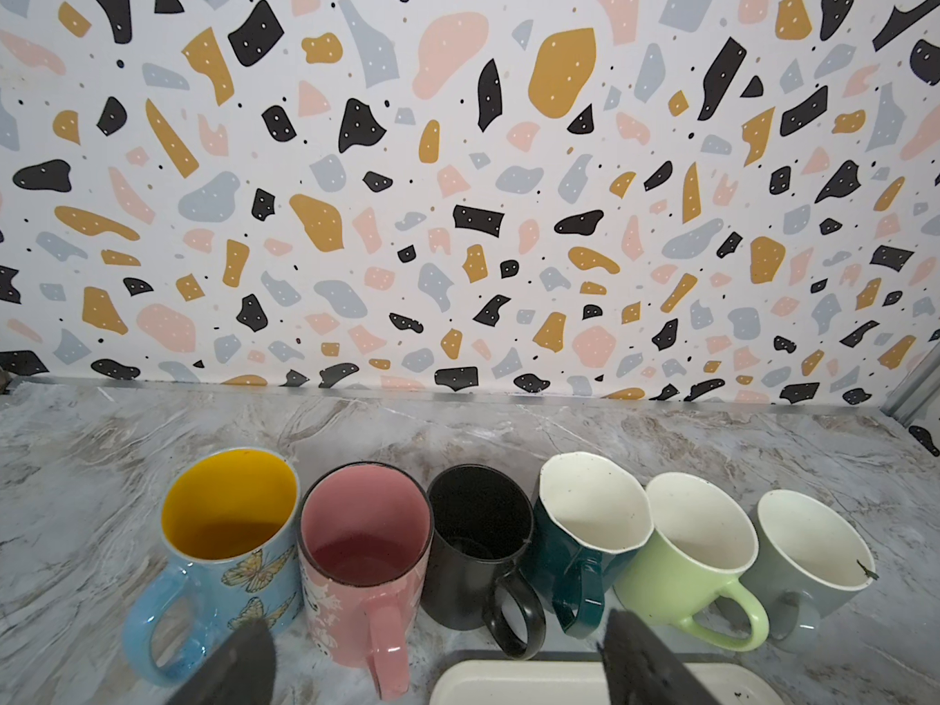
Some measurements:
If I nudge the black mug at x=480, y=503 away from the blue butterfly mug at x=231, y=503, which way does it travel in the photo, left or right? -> right
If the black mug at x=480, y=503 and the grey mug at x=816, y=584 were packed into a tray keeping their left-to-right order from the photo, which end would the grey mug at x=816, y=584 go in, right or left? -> right
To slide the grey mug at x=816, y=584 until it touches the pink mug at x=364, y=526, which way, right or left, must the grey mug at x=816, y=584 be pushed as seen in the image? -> left
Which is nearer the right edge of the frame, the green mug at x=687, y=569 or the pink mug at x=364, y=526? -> the green mug
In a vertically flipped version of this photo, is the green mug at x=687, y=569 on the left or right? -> right
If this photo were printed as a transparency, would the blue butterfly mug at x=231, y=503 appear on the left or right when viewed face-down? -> right
